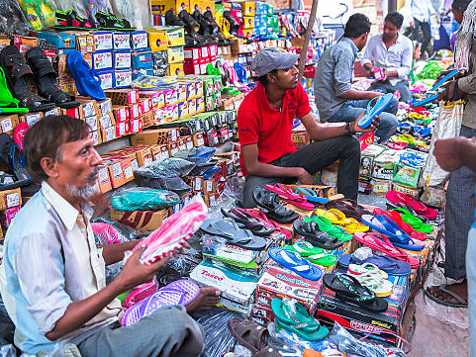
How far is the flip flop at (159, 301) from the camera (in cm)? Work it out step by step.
Endpoints: (121, 316), (200, 288)
True span ≈ 39.4 cm
Span in pixels = √((200 − 121)² + (316 − 288)²) = 84 px
Focal length ≈ 460 px
Distance = focal length × true span / span in pixels = 460 × 39.4 / 84 = 215.8 cm
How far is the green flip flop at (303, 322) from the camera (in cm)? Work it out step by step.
Endpoints: (270, 303), (328, 333)
True span ≈ 30.7 cm
Span in pixels = √((328 − 270)² + (333 − 303)²) = 65 px
Distance = focal length × true span / span in pixels = 460 × 30.7 / 65 = 217.3 cm
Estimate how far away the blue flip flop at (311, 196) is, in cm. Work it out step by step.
Endpoints: (296, 187), (326, 204)
True span ≈ 25.0 cm
Span in pixels = √((326 − 296)² + (204 − 187)²) = 34 px
Distance = focal length × true span / span in pixels = 460 × 25.0 / 34 = 338.2 cm
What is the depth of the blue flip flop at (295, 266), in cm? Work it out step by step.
Endpoints: (269, 249), (322, 277)
True span ≈ 32.0 cm
Span in pixels = √((322 − 269)² + (277 − 249)²) = 60 px
Distance = focal length × true span / span in pixels = 460 × 32.0 / 60 = 245.3 cm
